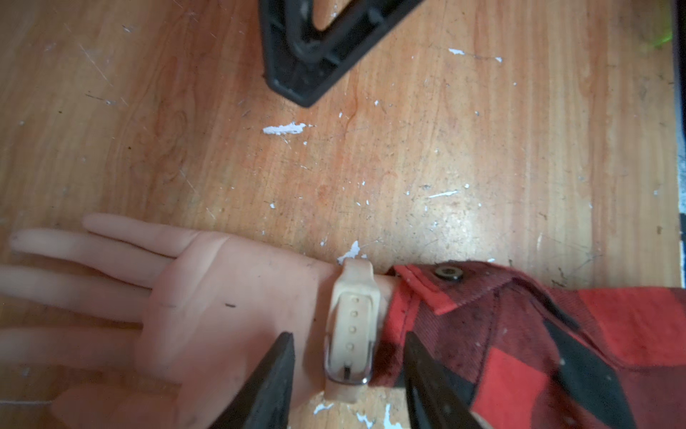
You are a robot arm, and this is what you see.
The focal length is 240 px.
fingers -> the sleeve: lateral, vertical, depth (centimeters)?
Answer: right 7 centimetres, then down 1 centimetre, then forward 0 centimetres
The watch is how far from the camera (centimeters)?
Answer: around 10 centimetres
